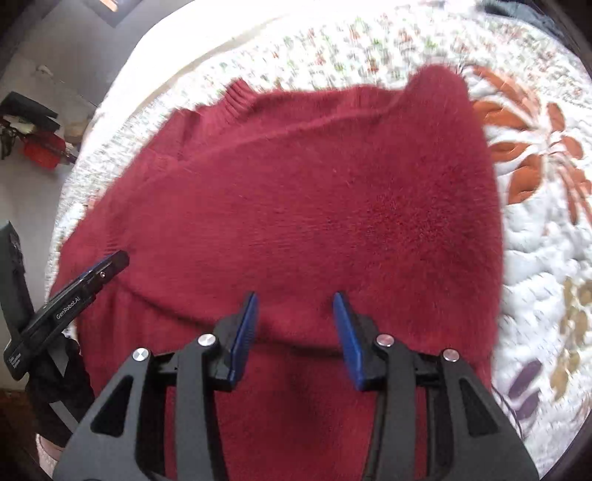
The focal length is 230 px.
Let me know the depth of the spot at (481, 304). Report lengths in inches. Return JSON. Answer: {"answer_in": 3.0}
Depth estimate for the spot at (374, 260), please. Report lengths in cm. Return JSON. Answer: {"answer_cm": 11.8}
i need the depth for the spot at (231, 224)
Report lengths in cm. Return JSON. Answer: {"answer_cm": 15.6}
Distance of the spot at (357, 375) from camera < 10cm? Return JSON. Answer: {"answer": true}
